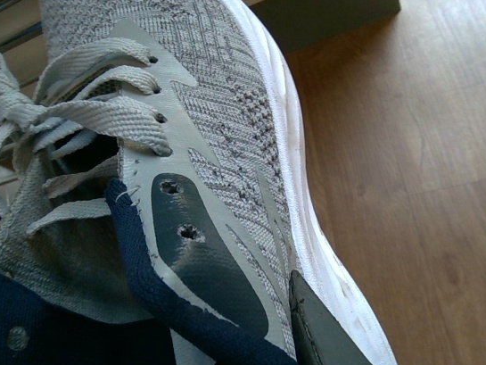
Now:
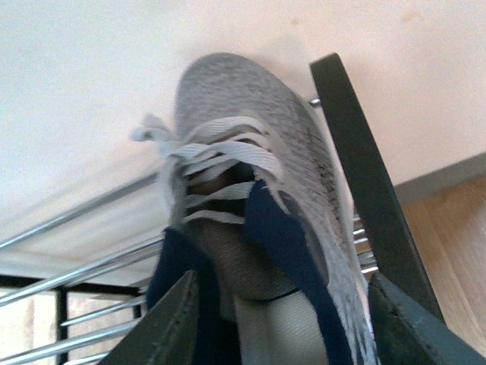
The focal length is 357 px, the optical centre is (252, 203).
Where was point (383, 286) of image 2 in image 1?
on the gripper
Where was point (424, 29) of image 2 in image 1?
out of view
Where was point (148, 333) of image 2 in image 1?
on the gripper
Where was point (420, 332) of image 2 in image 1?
on the gripper
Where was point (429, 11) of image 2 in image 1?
out of view
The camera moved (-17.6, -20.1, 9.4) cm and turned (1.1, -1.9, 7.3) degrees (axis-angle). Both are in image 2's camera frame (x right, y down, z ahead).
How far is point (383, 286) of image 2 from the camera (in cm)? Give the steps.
Same point in image 1: it moves with the camera, so can't triangulate
Depth by eye ~ 9.1 cm
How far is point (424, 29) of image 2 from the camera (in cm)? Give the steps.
Same point in image 1: out of view, so can't triangulate
Depth by eye ~ 30.4 cm
